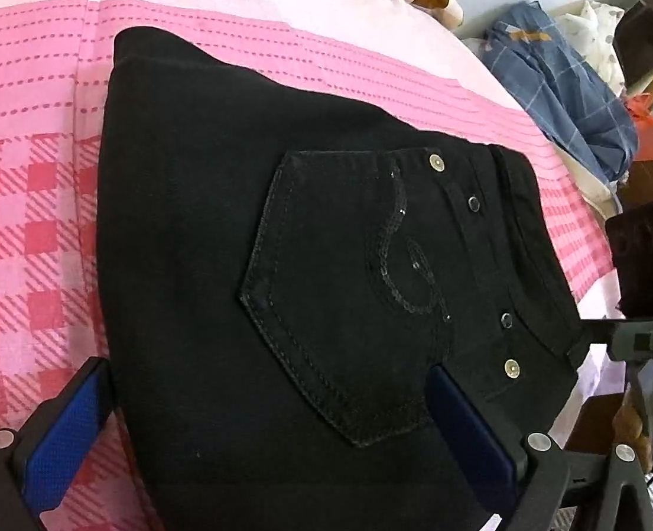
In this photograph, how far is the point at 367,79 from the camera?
0.269 m

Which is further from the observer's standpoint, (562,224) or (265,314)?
(562,224)

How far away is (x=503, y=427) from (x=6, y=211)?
0.174 m

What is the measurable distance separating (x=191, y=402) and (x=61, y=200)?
0.296ft

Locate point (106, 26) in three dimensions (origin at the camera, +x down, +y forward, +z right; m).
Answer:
(-0.144, 0.153, -0.126)

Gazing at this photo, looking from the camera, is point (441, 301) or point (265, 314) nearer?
point (265, 314)

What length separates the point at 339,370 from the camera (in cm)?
12.3

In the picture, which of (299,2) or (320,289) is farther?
(299,2)

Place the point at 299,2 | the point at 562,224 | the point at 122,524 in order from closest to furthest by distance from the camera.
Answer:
the point at 122,524 → the point at 299,2 → the point at 562,224

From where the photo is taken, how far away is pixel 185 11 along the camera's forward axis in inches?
7.66

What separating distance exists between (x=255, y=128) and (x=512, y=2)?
3.295 ft

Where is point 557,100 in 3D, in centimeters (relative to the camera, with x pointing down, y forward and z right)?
(-35.9, 64.6, 54.3)

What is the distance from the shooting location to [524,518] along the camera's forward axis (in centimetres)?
4.7

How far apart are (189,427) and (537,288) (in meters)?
0.197

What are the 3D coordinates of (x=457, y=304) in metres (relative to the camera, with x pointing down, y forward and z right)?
(0.018, 0.159, 0.060)

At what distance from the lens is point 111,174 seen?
0.343 feet

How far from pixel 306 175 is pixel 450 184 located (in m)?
0.085

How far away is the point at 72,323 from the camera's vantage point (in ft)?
0.323

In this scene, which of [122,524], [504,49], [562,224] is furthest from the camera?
[504,49]

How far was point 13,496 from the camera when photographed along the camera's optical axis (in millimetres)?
38

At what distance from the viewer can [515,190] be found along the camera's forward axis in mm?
206

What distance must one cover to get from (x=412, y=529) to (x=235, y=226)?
0.134 meters

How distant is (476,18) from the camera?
72.9 centimetres
